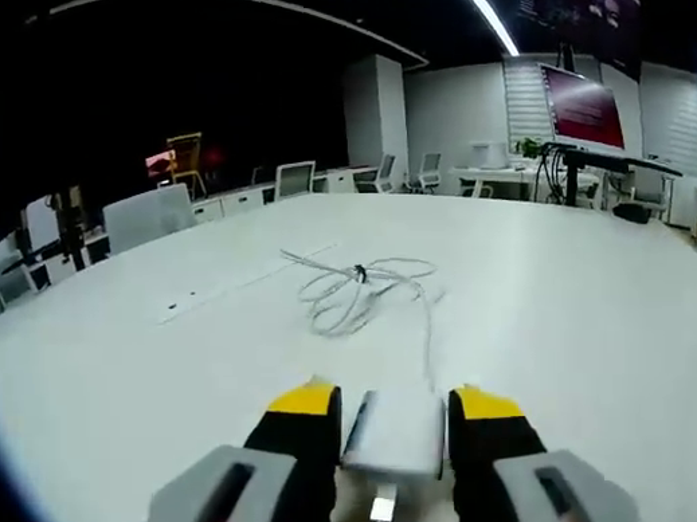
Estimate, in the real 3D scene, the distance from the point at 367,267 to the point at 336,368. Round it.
About 16cm.
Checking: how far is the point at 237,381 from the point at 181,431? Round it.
About 5cm.
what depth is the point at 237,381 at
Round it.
About 17cm.
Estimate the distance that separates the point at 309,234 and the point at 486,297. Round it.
About 35cm.
